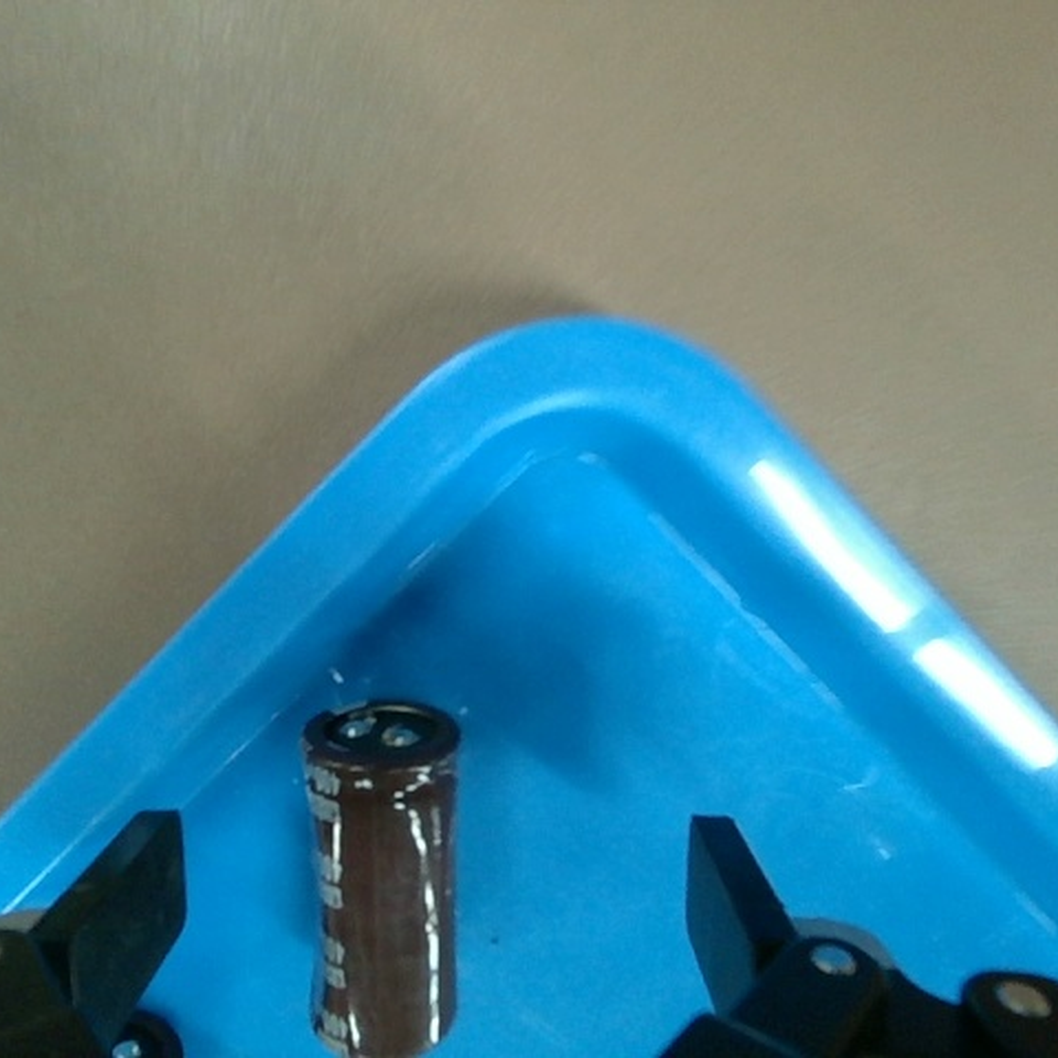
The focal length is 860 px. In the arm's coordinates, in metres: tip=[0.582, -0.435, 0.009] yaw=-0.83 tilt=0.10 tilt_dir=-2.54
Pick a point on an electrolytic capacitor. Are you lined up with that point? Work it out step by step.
Electrolytic capacitor: pixel (382, 871)
Where the gripper would land: (436, 861)
Gap right in the image ≈ -0.008 m
Gap up in the image ≈ 0.010 m
Image right, in the arm's axes = (cos(yaw), sin(yaw)) = (cos(-0.83), sin(-0.83)) = (0.675, -0.738)
Image up, in the arm's axes = (-sin(yaw), cos(yaw)) = (0.738, 0.675)
Move = gap right · image right + gap up · image up = -0.008 · (0.675, -0.738) + 0.010 · (0.738, 0.675) = (0.002, 0.013) m
Goal = tip + move = (0.582, -0.435) + (0.002, 0.013) = (0.584, -0.422) m
Distance to move = √(0.002² + 0.013²) = 0.013 m
Lined up (within 0.02 m)? 0.013 < 0.02, so yes
